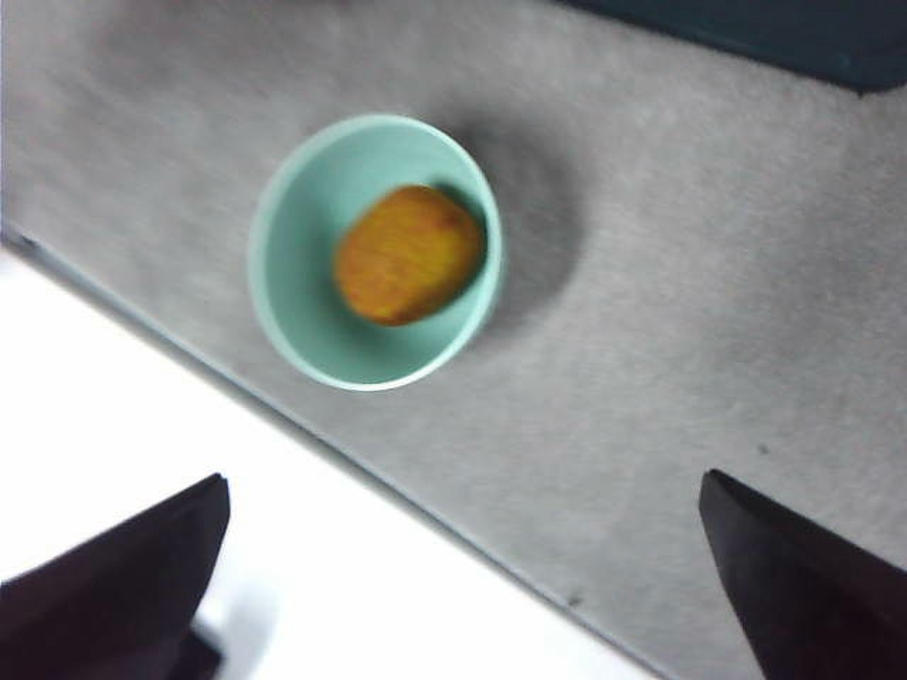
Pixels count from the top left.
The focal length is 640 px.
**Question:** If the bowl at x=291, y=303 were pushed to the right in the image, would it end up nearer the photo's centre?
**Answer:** yes

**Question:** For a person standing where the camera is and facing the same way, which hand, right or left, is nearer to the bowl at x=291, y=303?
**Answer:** left

